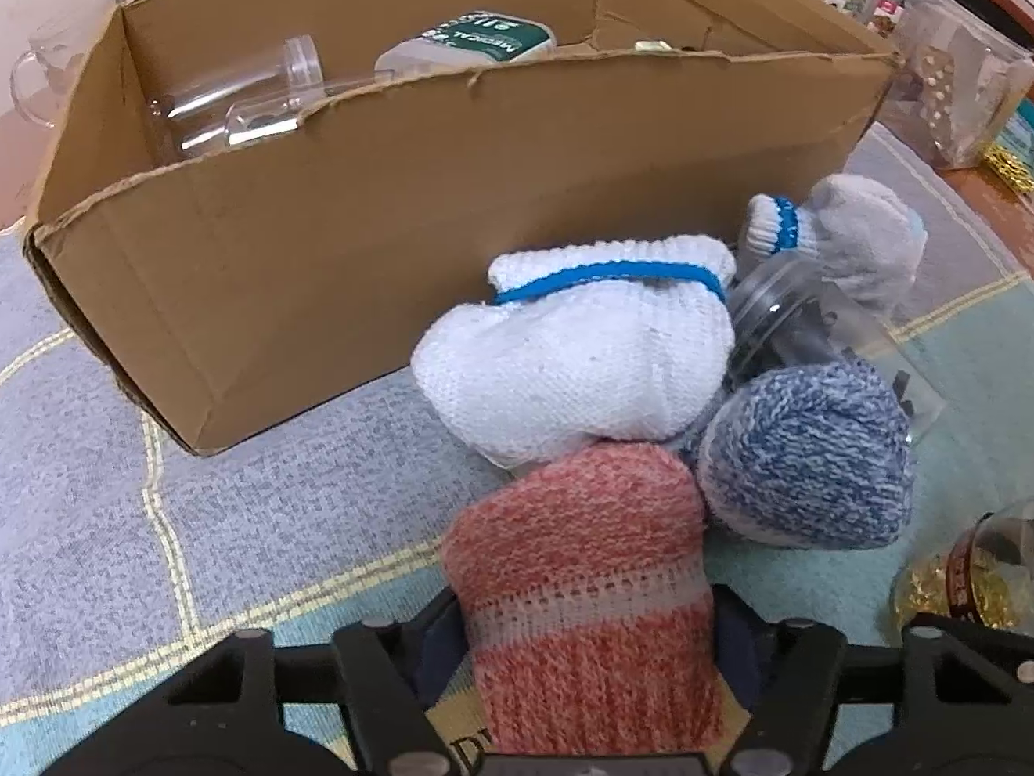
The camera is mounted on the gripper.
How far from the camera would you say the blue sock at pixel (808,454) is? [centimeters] The depth is 11.3 cm.
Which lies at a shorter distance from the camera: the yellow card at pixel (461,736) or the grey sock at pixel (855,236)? It looks like the yellow card is nearer.
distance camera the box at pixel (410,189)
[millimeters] Depth: 123 mm.
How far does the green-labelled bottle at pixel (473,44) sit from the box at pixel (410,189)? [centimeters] They're about 17.5 cm apart.
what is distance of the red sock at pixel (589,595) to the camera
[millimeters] Its depth is about 125 mm.
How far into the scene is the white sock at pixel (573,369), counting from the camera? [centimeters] Around 13.2 cm.
